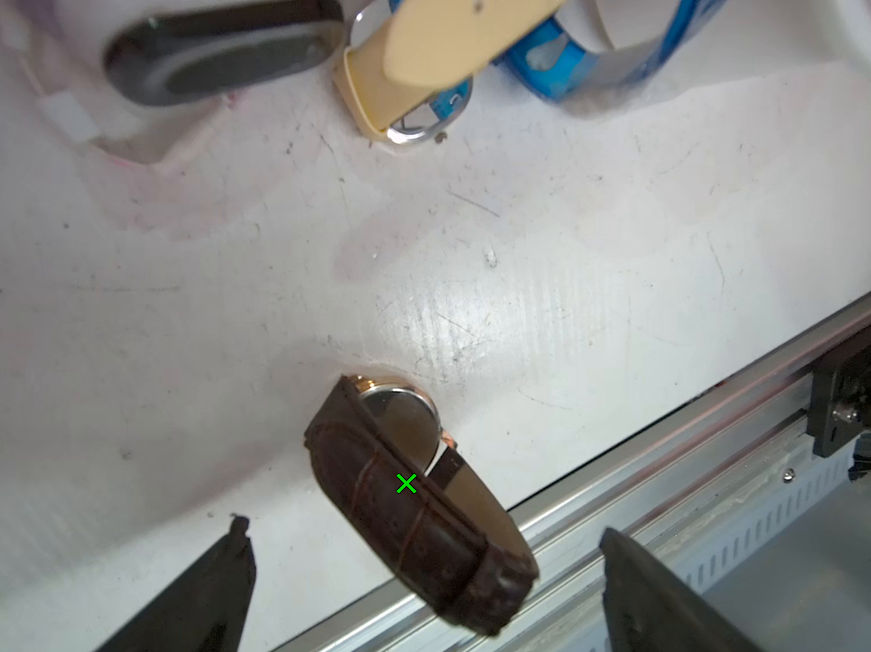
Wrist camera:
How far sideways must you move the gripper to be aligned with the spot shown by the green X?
0.4 centimeters left.
